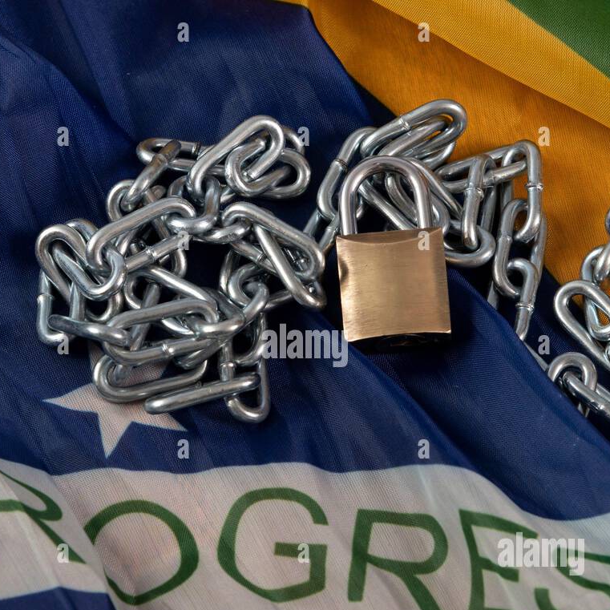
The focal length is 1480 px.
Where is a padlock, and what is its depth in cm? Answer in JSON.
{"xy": [391, 268], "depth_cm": 46.3}
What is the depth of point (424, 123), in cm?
50.7
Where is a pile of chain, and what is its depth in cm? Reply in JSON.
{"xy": [155, 266], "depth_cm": 47.7}
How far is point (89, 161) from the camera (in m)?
0.50
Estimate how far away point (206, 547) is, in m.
0.45
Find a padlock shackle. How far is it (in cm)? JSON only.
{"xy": [373, 170], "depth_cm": 48.3}
